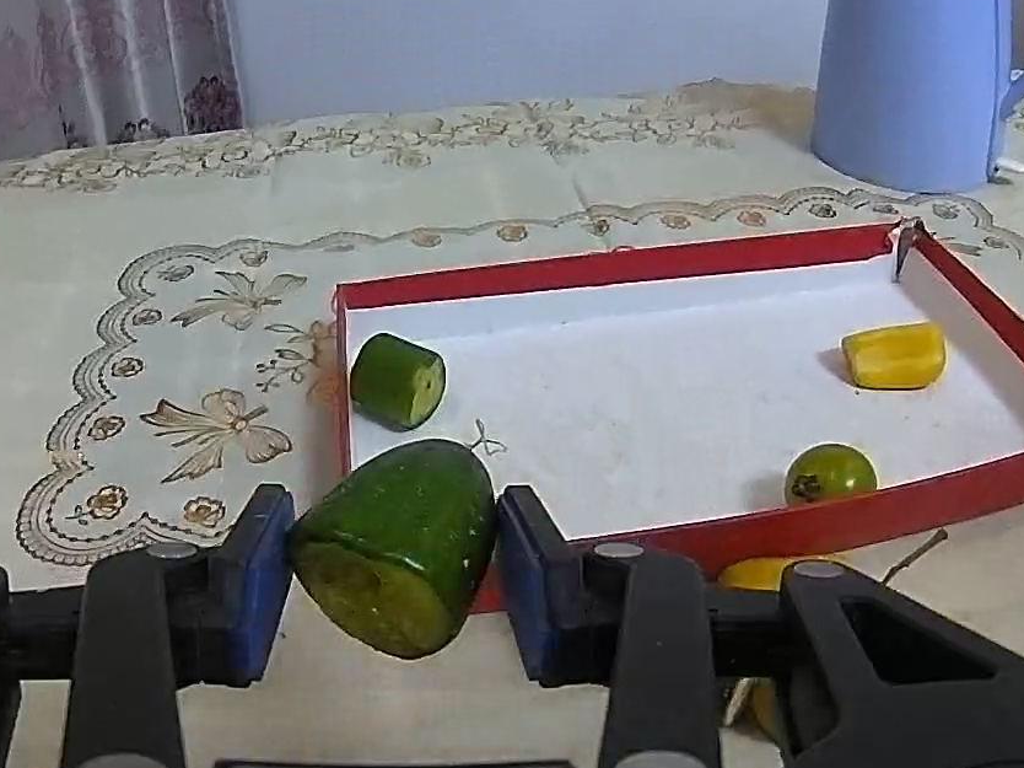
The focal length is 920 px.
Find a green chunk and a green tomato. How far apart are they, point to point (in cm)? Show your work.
Green chunk: pixel (391, 553), depth ≈ 12.4 cm
Green tomato: pixel (828, 470), depth ≈ 30.2 cm
Difference across the image ≈ 15.9 cm
Depth difference = 30.2 - 12.4 = 17.8 cm
Total distance = √(difference across the image² + depth difference²) = √(15.9² + 17.8²) = 23.9 cm
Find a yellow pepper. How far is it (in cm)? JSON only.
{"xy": [909, 353], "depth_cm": 37.7}
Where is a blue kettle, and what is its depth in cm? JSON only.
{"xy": [916, 87], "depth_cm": 56.2}
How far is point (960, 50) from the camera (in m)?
0.542
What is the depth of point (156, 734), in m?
0.066
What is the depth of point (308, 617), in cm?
30.3
